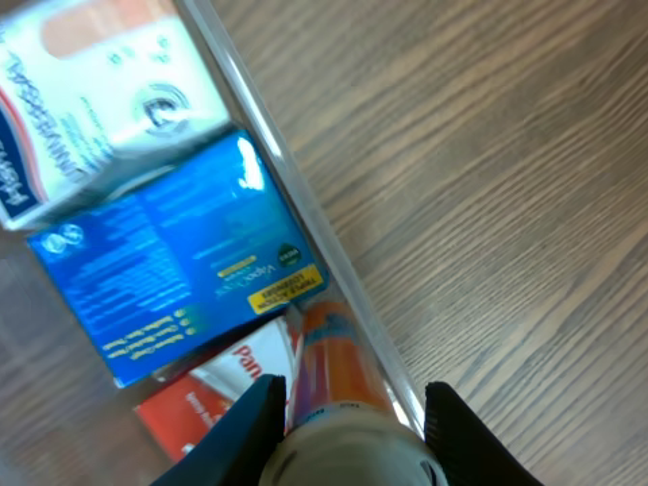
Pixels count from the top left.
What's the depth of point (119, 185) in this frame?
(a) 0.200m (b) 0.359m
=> a
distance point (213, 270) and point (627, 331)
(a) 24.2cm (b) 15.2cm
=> a
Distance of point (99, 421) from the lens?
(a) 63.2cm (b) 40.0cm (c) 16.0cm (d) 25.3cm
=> d
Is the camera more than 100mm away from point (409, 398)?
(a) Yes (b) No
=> a
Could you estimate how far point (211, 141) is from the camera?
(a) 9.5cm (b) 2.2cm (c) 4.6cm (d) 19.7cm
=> d
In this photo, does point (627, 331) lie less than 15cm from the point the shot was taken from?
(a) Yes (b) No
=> b
